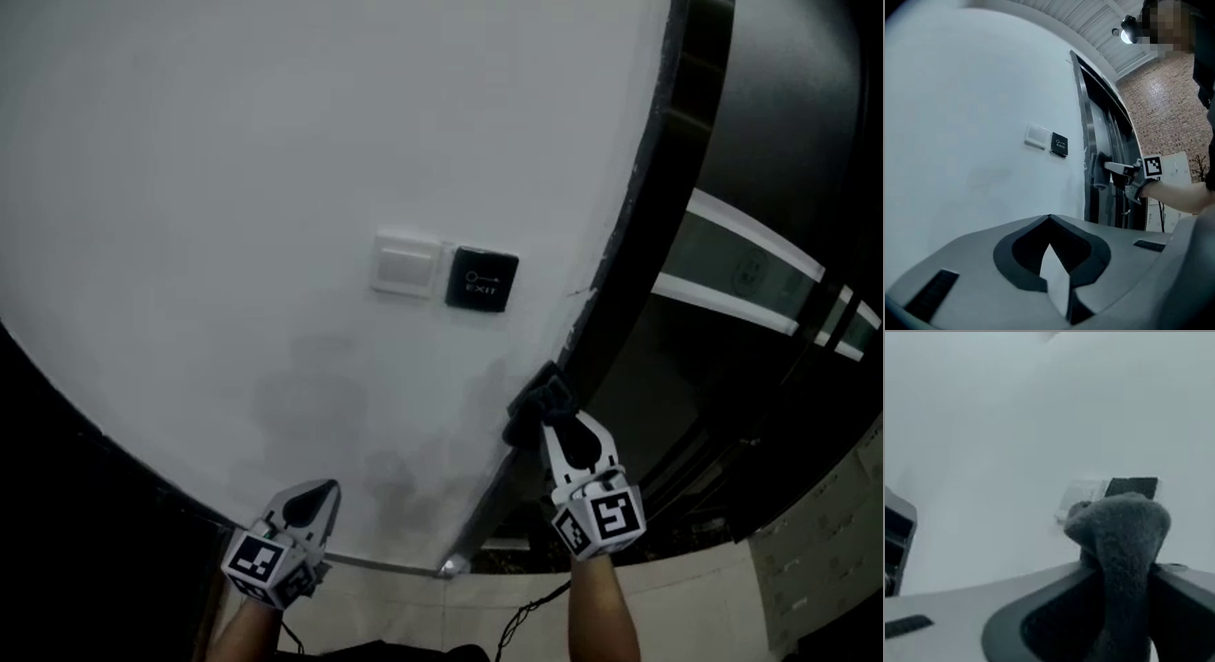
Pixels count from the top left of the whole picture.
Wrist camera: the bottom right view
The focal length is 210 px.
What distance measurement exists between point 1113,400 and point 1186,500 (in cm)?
30.3

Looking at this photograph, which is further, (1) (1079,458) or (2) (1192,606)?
(1) (1079,458)

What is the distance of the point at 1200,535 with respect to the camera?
174 millimetres

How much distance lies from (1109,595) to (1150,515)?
0.044 metres

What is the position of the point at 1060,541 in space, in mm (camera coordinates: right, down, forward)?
(15, 71, 340)

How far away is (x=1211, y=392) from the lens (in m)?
0.216

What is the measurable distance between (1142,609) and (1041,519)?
0.318m

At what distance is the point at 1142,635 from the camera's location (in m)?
0.093

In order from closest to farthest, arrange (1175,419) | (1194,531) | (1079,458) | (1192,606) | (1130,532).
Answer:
(1192,606) < (1130,532) < (1194,531) < (1175,419) < (1079,458)

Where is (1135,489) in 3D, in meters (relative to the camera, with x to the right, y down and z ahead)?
(0.114, -0.008, 0.262)

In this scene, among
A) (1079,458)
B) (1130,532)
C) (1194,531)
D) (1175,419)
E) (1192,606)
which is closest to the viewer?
(1192,606)

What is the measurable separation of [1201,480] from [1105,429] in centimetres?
23.0

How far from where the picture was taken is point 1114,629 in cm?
9.6

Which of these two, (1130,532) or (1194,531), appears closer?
(1130,532)

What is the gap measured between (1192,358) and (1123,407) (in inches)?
7.18

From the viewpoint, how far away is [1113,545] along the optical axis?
93 mm

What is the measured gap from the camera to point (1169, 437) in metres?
0.251

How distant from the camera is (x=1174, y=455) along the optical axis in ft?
0.769

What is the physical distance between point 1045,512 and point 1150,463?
0.714ft

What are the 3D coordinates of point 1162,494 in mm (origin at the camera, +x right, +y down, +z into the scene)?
(137, 1, 229)

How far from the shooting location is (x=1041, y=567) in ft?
1.146

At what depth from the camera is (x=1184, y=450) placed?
225 millimetres

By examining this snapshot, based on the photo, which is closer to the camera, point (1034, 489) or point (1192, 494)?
point (1192, 494)
